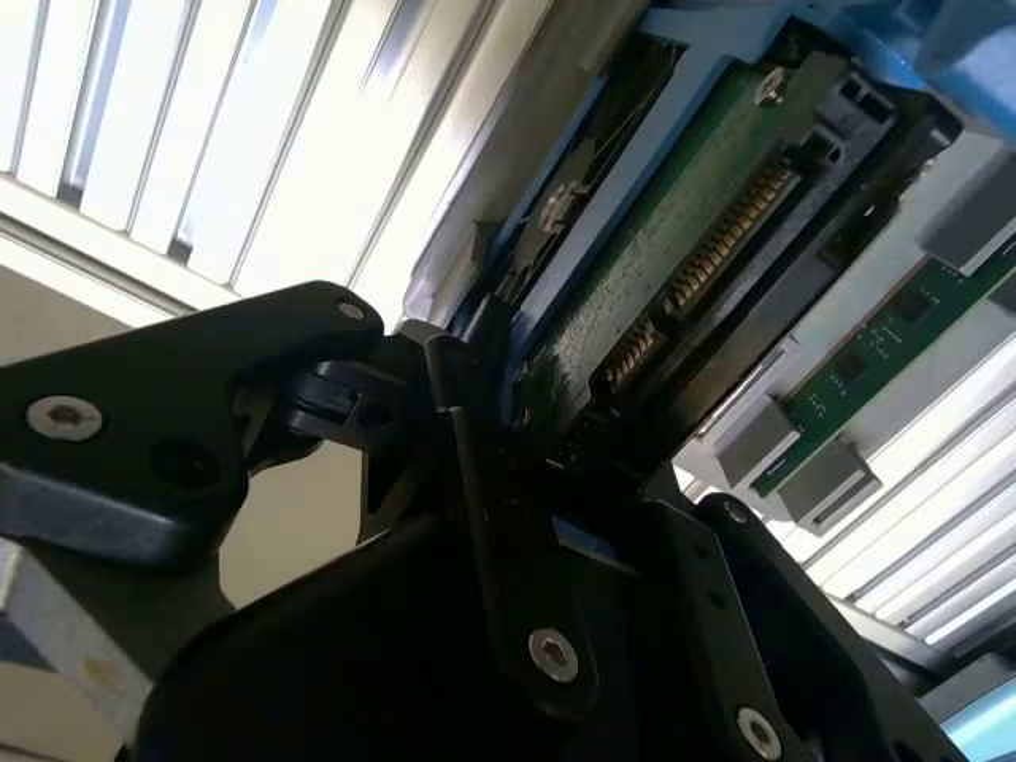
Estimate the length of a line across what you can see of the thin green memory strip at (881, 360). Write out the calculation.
Real span ≈ 2.1 cm
Endpoints: (855, 332), (896, 376)
Span in pixels = √((896 - 855)² + (376 - 332)²) = 60 px
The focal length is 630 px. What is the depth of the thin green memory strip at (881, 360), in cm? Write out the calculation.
Distance from the camera = focal length · real span / span in pixels = 630 · 2.1 / 60 = 22.1 cm
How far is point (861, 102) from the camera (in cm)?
8.2
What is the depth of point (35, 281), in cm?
24.8
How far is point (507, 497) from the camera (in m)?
0.09
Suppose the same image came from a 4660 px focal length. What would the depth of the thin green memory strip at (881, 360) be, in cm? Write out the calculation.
Distance from the camera = focal length · real span / span in pixels = 4660 · 2.1 / 60 = 163.1 cm
